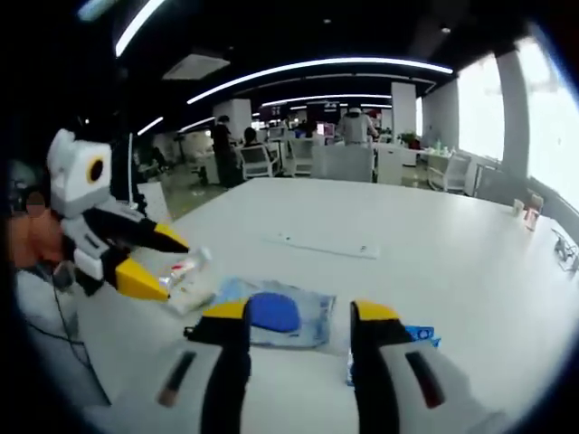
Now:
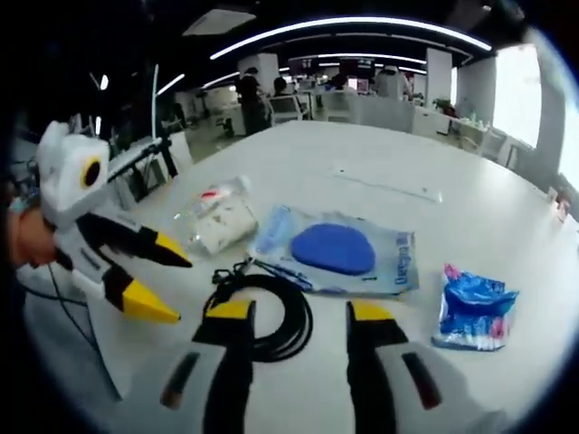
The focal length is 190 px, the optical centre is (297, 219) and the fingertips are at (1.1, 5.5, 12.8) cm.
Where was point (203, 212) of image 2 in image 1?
[173, 282]
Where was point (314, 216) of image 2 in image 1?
[257, 285]
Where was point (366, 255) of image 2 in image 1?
[293, 317]
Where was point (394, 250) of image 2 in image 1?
[317, 313]
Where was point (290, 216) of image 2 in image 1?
[238, 286]
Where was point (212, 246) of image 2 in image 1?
[181, 309]
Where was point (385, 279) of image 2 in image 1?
[306, 336]
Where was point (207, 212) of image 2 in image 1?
[176, 282]
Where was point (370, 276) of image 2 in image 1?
[294, 333]
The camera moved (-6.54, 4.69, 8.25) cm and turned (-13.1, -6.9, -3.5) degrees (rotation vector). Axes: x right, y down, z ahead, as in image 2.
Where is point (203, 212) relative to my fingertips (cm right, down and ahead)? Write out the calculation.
Same point in image 1: (173, 282)
Lens distortion: too large to triangulate
Depth ≈ 26.3 cm
Right of the camera ≈ -14.3 cm
Down from the camera ≈ -1.0 cm
From the fingertips = (right, down, depth) - fingertips = (-14.3, -1.0, 26.3) - (1.1, 5.5, 12.8) = (-15.4, -6.5, 13.5) cm
Is that point where the fingertips would close? no
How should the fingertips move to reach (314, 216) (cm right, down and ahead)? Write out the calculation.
Same point in image 1: (257, 285)
Lens distortion: too large to triangulate
Depth ≈ 28.7 cm
Right of the camera = (x - centre x) × depth / focal length = (314 - 297) × 28.7 / 190 = 2.6 cm
Down from the camera = (y - centre y) × depth / focal length = (216 - 219) × 28.7 / 190 = -0.5 cm
From the fingertips = (right, down, depth) - fingertips = (2.6, -0.5, 28.7) - (1.1, 5.5, 12.8) = (1.5, -6.0, 15.9) cm
Is that point where the fingertips would close? no
